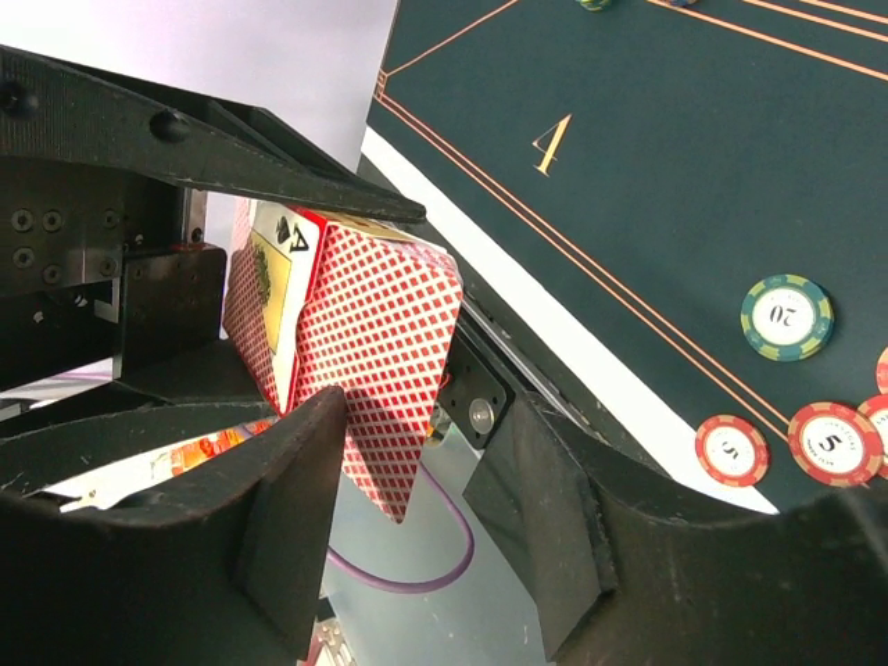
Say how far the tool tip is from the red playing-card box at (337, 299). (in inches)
Roughly 1.5 inches.
